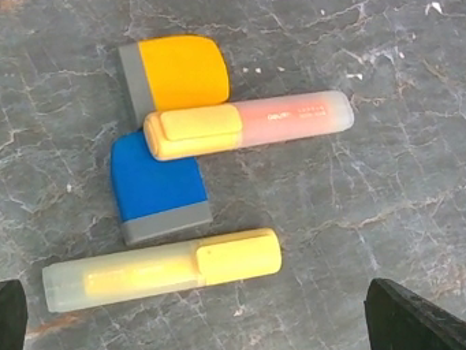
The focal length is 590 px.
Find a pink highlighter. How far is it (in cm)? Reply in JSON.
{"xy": [250, 122], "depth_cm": 29.1}
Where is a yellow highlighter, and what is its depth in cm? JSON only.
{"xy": [161, 271], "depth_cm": 28.6}
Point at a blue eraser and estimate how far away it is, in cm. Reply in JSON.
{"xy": [157, 179], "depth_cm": 28.4}
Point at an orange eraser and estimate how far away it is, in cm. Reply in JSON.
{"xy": [182, 70], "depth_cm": 29.5}
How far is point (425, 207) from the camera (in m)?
0.34
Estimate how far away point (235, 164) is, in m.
0.32
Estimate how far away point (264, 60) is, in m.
0.33
